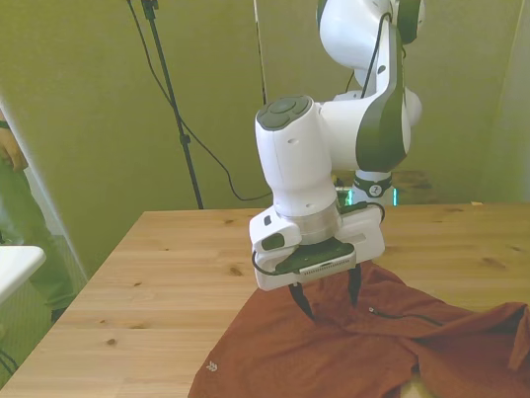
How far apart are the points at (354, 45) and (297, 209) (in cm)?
29.6
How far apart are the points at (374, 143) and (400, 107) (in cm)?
6.0
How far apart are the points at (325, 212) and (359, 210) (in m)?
0.075
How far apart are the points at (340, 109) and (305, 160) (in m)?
0.106
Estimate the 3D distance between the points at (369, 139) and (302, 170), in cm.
9.8
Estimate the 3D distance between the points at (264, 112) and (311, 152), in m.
0.075
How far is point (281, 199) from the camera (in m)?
0.493
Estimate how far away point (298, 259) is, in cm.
56.0
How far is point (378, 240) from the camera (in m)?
0.573
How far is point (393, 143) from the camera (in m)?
0.486
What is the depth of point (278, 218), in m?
0.520
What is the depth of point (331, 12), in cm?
61.1
